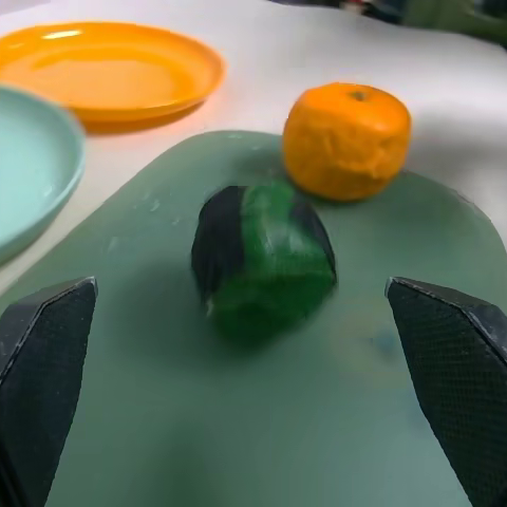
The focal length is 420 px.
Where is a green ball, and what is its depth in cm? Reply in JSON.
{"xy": [264, 260], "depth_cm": 13.7}
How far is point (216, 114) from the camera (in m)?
0.328
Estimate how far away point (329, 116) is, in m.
0.217
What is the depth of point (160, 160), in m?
0.269
